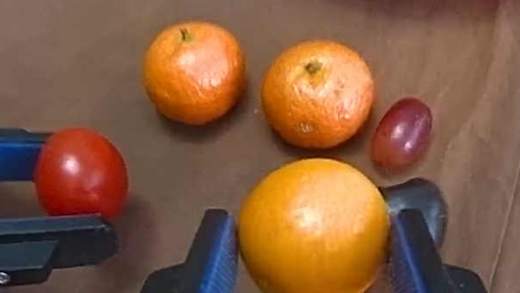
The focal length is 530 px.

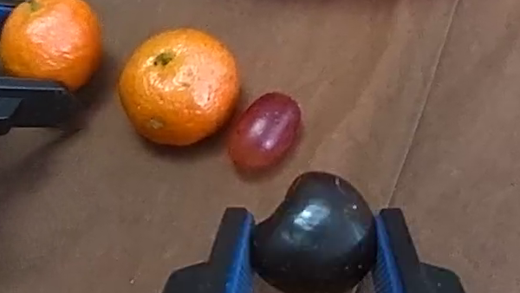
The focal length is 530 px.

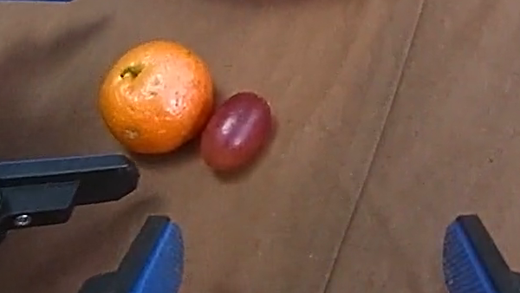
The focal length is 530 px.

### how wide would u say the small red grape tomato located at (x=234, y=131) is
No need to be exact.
Approximately 2 cm.

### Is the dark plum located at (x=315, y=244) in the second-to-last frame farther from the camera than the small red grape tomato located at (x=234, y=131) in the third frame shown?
No.

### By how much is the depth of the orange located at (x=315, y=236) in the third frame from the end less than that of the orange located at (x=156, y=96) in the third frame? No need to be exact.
5 cm.

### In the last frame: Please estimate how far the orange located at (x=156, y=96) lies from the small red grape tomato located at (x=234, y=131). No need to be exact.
Approximately 3 cm.

